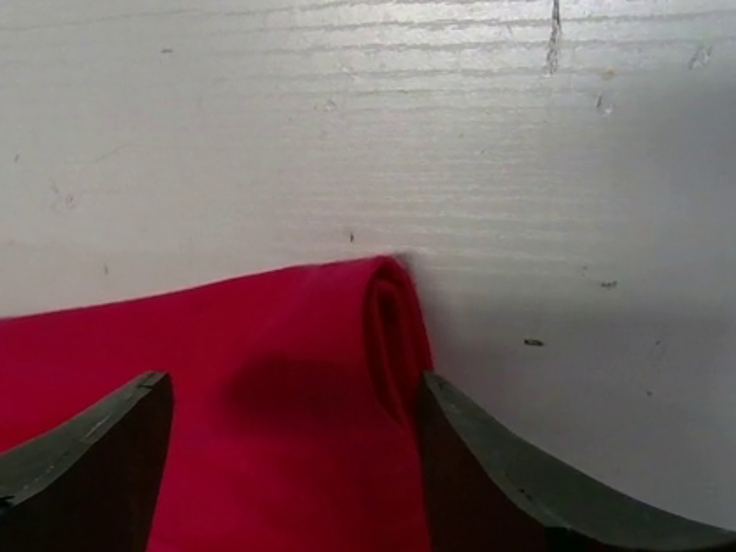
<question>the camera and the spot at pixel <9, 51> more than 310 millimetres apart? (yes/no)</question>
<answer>No.</answer>
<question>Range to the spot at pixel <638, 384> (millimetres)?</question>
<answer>Around 161 millimetres.</answer>
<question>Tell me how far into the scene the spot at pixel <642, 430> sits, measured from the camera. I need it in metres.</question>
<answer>Close to 0.163 metres.</answer>
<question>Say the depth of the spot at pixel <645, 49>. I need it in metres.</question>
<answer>Close to 0.143 metres.</answer>
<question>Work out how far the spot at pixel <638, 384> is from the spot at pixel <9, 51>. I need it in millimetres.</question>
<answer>Straight line: 193 millimetres.</answer>
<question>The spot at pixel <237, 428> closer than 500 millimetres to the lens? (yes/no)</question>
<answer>Yes.</answer>
